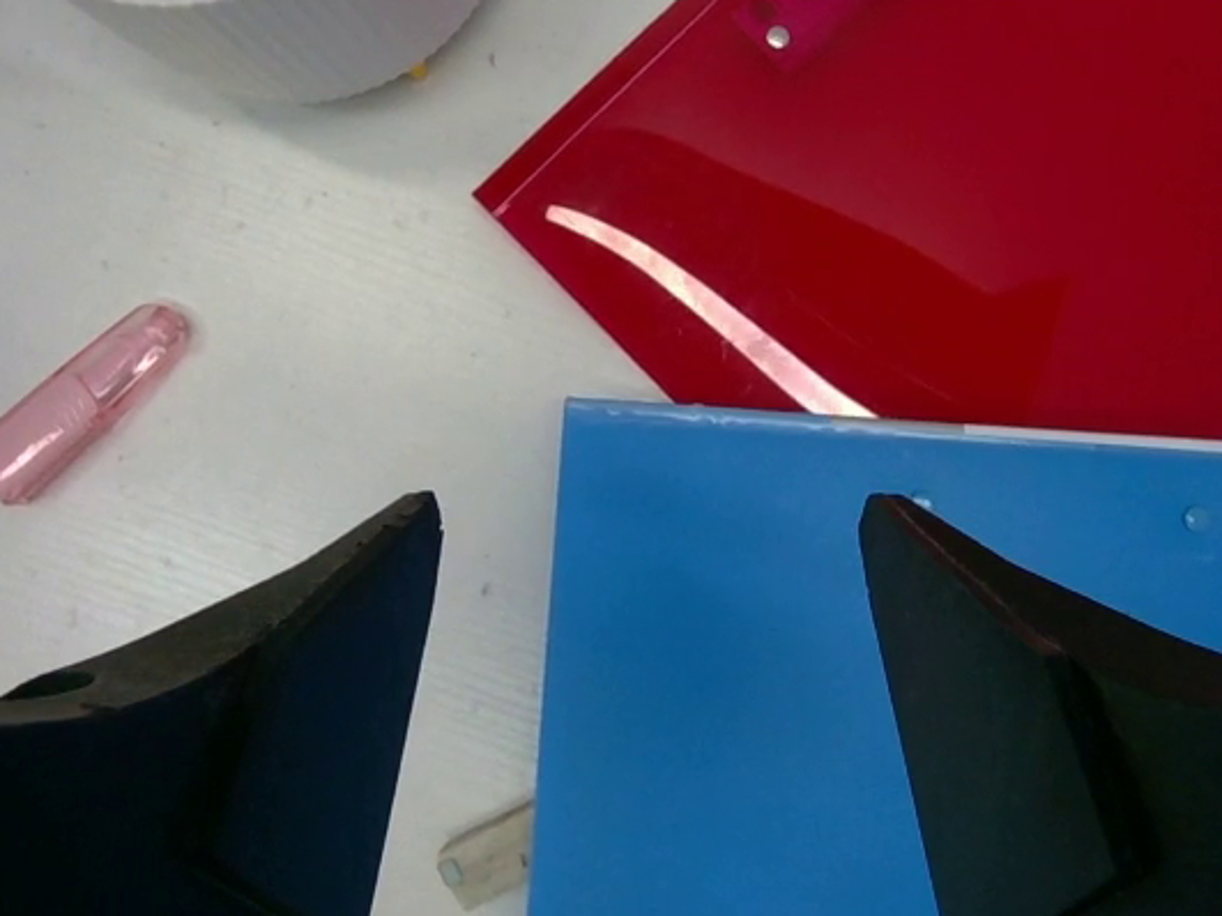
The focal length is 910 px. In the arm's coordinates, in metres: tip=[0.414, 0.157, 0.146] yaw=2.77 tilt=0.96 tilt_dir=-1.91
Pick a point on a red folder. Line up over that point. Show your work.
Red folder: pixel (1018, 141)
Spot straight below the gripper: (669, 502)
Error right in the picture ≈ 0.119 m
Error up in the picture ≈ 0.121 m
Picture right, in the arm's axes = (cos(yaw), sin(yaw)) = (cos(2.77), sin(2.77)) = (-0.932, 0.363)
Picture up, in the arm's axes = (-sin(yaw), cos(yaw)) = (-0.363, -0.932)
Move = error right · picture right + error up · picture up = 0.119 · (-0.932, 0.363) + 0.121 · (-0.363, -0.932) = (-0.155, -0.070) m
Goal = tip + move = (0.414, 0.157) + (-0.155, -0.070) = (0.259, 0.087) m
Distance to move = √((-0.155)² + (-0.070)²) = 0.170 m
Lined up to begin with (within 0.02 m)? 0.170 ≥ 0.02, so no
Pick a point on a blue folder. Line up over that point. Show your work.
Blue folder: pixel (765, 670)
Spot straight below the gripper: (669, 502)
Error right in the picture ≈ 0.029 m
Error up in the picture ≈ -0.052 m
Picture right, in the arm's axes = (cos(yaw), sin(yaw)) = (cos(2.77), sin(2.77)) = (-0.932, 0.363)
Picture up, in the arm's axes = (-sin(yaw), cos(yaw)) = (-0.363, -0.932)
Move = error right · picture right + error up · picture up = 0.029 · (-0.932, 0.363) + (-0.052) · (-0.363, -0.932) = (-0.008, 0.059) m
Goal = tip + move = (0.414, 0.157) + (-0.008, 0.059) = (0.406, 0.216) m
Distance to move = √((-0.008)² + 0.059²) = 0.060 m
Lined up to begin with (within 0.02 m)? 0.060 ≥ 0.02, so no
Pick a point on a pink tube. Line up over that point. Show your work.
Pink tube: pixel (79, 403)
Spot straight below the gripper: (669, 502)
Error right in the picture ≈ -0.200 m
Error up in the picture ≈ 0.034 m
Picture right, in the arm's axes = (cos(yaw), sin(yaw)) = (cos(2.77), sin(2.77)) = (-0.932, 0.363)
Picture up, in the arm's axes = (-sin(yaw), cos(yaw)) = (-0.363, -0.932)
Move = error right · picture right + error up · picture up = -0.200 · (-0.932, 0.363) + 0.034 · (-0.363, -0.932) = (0.174, -0.104) m
Goal = tip + move = (0.414, 0.157) + (0.174, -0.104) = (0.588, 0.053) m
Distance to move = √(0.174² + (-0.104)²) = 0.203 m
Lined up to begin with (within 0.02 m)? 0.203 ≥ 0.02, so no
